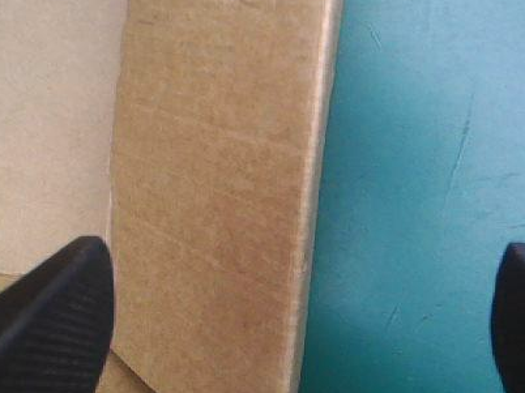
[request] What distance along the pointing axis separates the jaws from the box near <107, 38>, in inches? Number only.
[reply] 6.4
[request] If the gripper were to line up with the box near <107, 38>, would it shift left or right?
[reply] left
